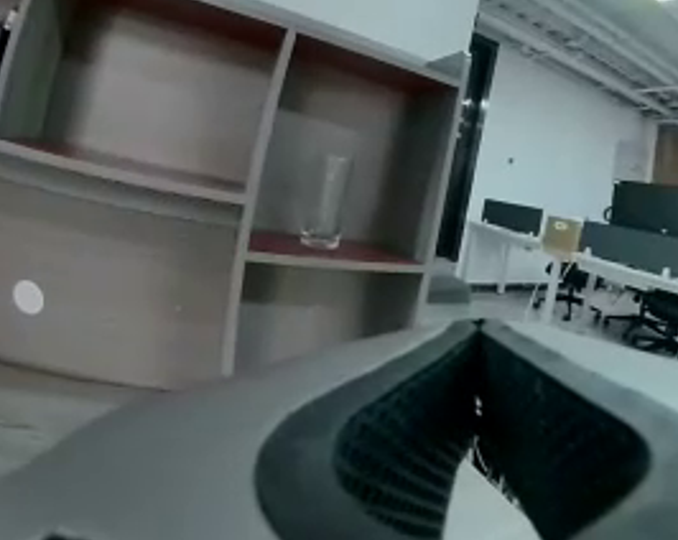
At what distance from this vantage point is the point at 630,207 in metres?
2.023

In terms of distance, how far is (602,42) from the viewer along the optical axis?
8.725ft

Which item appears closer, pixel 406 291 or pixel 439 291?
pixel 406 291

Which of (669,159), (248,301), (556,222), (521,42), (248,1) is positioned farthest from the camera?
(669,159)

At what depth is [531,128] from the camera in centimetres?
355.1

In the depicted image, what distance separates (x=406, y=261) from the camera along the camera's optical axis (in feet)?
1.877

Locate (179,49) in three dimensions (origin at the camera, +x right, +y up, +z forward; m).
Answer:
(-0.242, 0.284, 0.494)

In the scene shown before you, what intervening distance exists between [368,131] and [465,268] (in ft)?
11.287

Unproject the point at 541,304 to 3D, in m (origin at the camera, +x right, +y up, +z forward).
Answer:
(1.968, -0.447, 3.609)

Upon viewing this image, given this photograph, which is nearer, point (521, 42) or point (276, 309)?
point (276, 309)

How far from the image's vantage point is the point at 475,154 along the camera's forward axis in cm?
353.1

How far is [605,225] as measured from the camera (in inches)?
84.68

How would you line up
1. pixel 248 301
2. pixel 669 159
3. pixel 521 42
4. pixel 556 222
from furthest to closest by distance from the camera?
1. pixel 669 159
2. pixel 521 42
3. pixel 556 222
4. pixel 248 301

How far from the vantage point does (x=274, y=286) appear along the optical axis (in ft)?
2.101

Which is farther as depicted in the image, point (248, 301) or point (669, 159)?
point (669, 159)

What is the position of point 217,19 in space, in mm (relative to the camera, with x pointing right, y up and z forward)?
(-170, 290, 423)

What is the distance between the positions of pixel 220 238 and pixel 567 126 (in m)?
4.368

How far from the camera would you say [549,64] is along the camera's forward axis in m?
3.364

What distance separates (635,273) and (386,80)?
2204 mm

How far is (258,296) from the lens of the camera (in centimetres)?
63.7

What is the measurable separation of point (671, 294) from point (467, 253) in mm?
1977

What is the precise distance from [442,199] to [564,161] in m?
4.145

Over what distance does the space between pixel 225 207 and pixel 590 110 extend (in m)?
4.717
